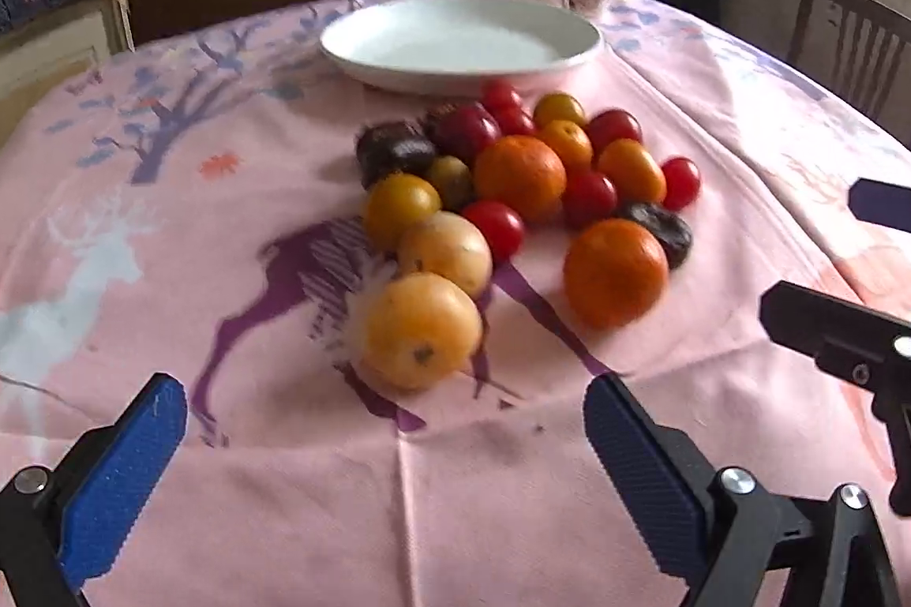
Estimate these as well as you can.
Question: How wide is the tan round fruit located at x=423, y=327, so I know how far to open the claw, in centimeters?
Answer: 4 cm

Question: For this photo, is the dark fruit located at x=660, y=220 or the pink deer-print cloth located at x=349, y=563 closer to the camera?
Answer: the pink deer-print cloth

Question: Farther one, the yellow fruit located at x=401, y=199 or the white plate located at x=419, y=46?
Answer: the white plate

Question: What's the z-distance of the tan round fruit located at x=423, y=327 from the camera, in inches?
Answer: 6 in

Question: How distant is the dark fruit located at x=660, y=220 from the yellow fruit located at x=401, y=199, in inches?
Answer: 5 in

